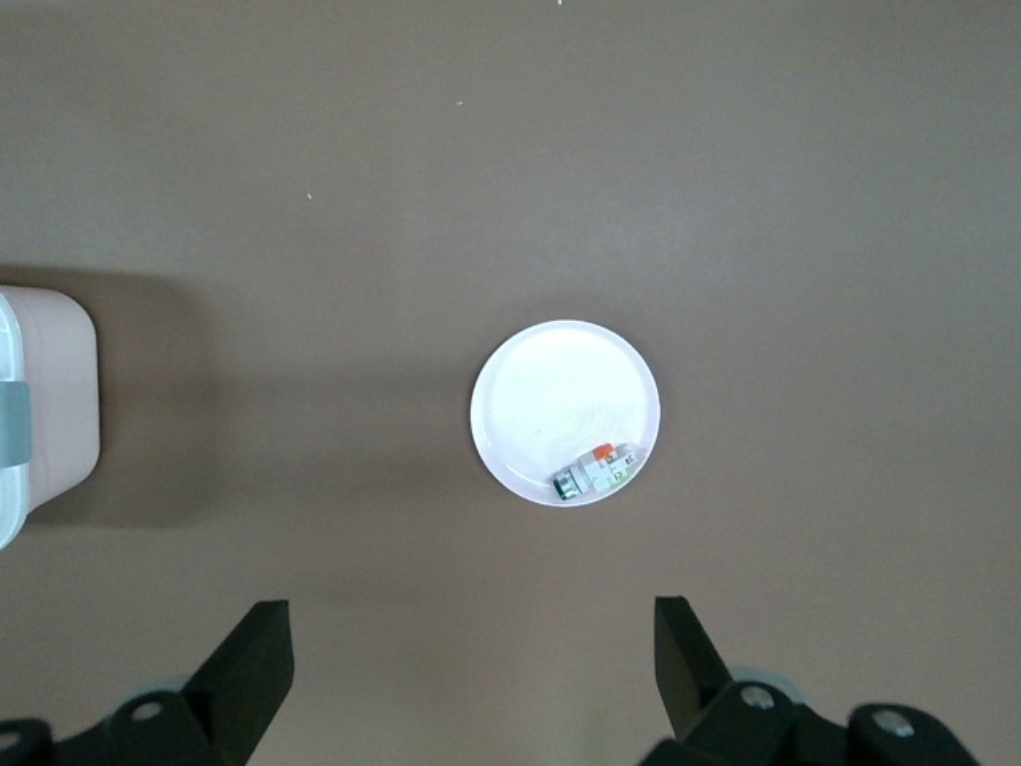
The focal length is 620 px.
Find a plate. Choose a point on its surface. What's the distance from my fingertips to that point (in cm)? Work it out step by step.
Where the fingertips would meet: pixel (473, 610), depth ≈ 16.4 cm
Plate: pixel (565, 390), depth ≈ 61.2 cm
Ahead = object depth - fingertip depth = 61.2 - 16.4 = 44.8 cm
Right of the fingertips ≈ 6.2 cm
Down from the fingertips ≈ -5.5 cm
Total distance = √(ahead² + right² + down²) = √(44.8² + 6.2² + (-5.5)²) = 45.6 cm
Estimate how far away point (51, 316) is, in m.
0.53
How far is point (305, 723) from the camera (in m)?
0.66
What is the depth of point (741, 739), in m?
0.09
